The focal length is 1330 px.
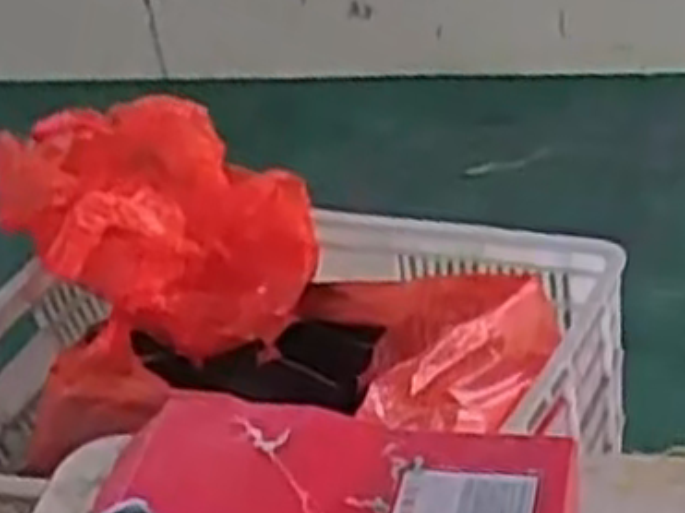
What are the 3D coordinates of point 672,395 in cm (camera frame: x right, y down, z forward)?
(48.8, 20.6, 193.2)

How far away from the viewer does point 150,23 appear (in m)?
2.80

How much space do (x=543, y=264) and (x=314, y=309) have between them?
22.8cm

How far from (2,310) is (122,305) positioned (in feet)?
0.44

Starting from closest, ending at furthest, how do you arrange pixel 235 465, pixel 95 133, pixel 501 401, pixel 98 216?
1. pixel 235 465
2. pixel 501 401
3. pixel 98 216
4. pixel 95 133

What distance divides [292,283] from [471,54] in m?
1.67

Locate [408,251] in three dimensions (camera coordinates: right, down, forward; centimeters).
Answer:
(6.5, -0.4, 130.3)

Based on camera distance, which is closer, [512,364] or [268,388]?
[512,364]

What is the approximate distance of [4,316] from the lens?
4.351ft

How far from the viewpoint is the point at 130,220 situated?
4.014 ft

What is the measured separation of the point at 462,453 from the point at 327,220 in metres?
0.70

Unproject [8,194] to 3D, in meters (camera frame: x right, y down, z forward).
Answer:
(-0.322, -0.059, 1.334)

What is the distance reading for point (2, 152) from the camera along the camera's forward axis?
1324 millimetres

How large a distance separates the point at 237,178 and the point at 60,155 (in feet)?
0.66

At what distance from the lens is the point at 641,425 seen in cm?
191.2

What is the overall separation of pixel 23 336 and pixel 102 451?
0.43m

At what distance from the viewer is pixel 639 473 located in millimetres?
847

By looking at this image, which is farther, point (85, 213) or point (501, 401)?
point (85, 213)

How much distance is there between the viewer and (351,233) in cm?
131.1

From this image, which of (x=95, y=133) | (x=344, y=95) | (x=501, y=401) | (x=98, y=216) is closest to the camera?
(x=501, y=401)

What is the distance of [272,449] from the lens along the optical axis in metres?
0.63

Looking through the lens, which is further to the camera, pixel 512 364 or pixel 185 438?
pixel 512 364

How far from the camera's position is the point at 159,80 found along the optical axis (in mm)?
2932
